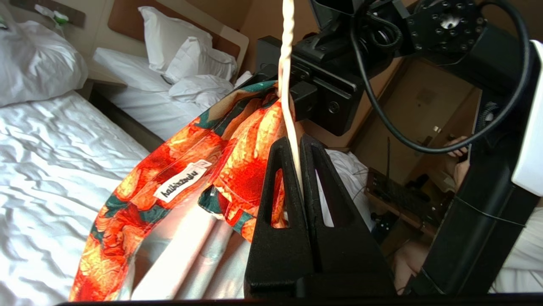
Along the camera's viewing axis, the spot at pixel (x=413, y=122) is 13.9 feet out.
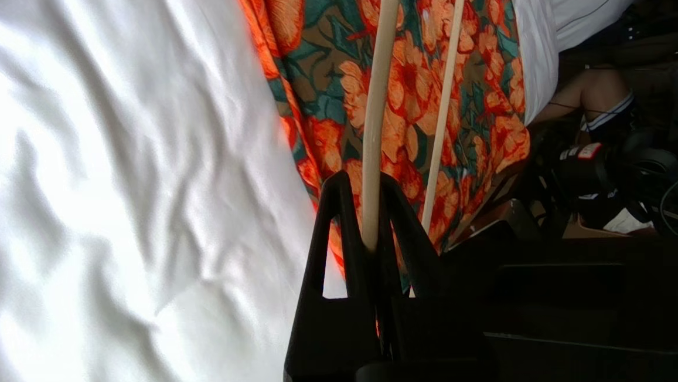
Along the camera's viewing axis, the spot at pixel (x=646, y=321) is 1.1 feet out.
